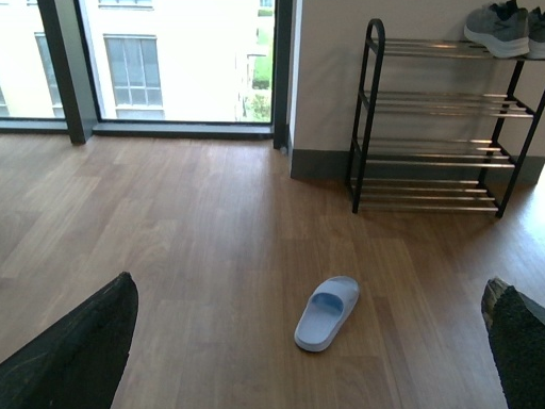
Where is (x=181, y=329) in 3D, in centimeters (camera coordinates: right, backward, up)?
(-18.6, -87.0, -25.6)

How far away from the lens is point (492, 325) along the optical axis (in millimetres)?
97

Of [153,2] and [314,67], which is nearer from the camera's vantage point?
[314,67]

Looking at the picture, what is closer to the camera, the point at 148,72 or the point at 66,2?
the point at 66,2

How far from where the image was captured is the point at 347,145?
54.39 inches

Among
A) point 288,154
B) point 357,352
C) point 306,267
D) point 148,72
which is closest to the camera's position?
point 357,352

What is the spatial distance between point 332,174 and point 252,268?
534mm

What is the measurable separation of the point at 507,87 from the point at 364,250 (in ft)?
2.29

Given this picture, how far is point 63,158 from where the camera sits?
156.6cm

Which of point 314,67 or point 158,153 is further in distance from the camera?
point 158,153

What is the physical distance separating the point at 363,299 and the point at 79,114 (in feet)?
4.42

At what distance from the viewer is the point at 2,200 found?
1.31 m

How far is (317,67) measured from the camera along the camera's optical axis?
124.3 centimetres

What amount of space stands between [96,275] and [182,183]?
0.46 m

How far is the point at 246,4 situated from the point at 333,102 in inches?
28.82

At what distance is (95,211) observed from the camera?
125.9 cm

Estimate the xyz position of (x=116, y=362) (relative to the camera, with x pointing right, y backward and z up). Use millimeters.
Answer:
(-33, -90, -34)

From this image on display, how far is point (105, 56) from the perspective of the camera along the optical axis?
184.5 centimetres

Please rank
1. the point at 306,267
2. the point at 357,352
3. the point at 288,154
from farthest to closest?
the point at 288,154 → the point at 306,267 → the point at 357,352

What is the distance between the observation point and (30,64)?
1.85 meters

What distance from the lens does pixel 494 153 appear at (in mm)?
1367

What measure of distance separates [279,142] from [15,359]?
160.9 centimetres

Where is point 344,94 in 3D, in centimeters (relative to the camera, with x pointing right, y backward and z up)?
(21.7, -128.3, 33.4)
